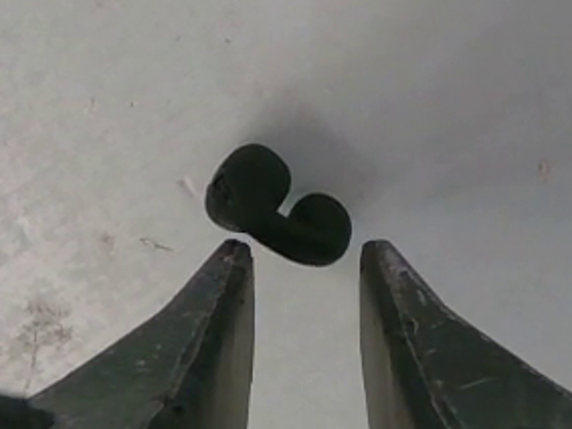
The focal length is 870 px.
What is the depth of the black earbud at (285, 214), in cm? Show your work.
Real span ≈ 2.7 cm
Edges: (219, 170), (344, 254)
Span in the image = √((344 - 219)² + (254 - 170)²) = 151 px
Distance from the camera = focal length · real span / span in the image = 870 · 2.7 / 151 = 15.6 cm
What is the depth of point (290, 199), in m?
0.162
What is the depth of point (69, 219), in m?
0.166
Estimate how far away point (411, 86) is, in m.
0.154
